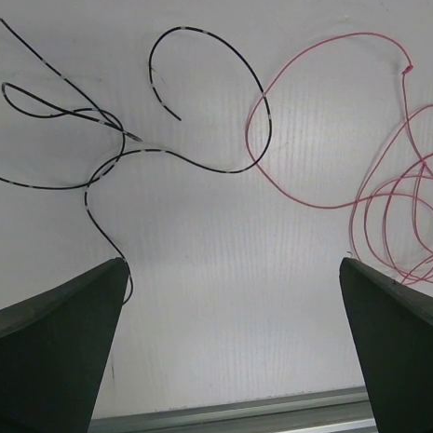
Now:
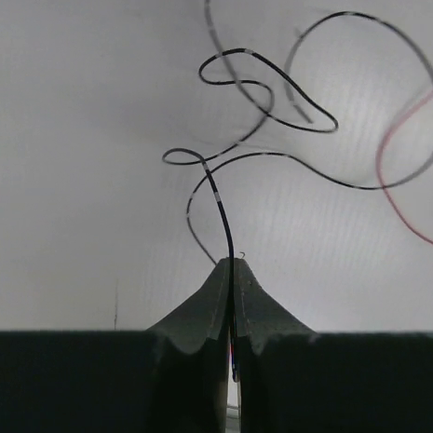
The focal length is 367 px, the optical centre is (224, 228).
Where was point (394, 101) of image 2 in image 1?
[240, 92]
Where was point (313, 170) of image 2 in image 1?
[190, 164]
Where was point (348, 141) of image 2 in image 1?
[212, 132]
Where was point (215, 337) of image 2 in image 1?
on the gripper
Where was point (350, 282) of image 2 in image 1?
[251, 256]
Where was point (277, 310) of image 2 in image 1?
on the gripper
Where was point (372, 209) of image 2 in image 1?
[250, 186]
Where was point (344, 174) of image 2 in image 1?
[217, 162]
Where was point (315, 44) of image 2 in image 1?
[162, 57]
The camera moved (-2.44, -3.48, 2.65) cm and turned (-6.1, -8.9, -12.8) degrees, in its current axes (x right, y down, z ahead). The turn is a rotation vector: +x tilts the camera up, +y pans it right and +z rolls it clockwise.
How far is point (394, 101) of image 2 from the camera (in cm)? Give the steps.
Same point in image 1: (240, 92)
Lens distortion: too large to triangulate
Depth by eye ≈ 19.2 cm
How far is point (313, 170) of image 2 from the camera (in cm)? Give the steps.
Same point in image 1: (190, 164)
Lens distortion: small
Corrected for the turn = (190, 164) rotated by (6.1, 8.9, 12.8) degrees = (266, 123)
Parallax in x = 266 − 313 = -47 px
Pixels from centre = 266 − 224 = 42 px
Depth = (focal length × move right − pixels from centre × move ahead) ÷ parallax = (367 × (-2.44) − 42 × 2.65) ÷ (-47) = (-895.48 − 111.3) ÷ (-47) = -1006.78 ÷ (-47) = 21.4 cm
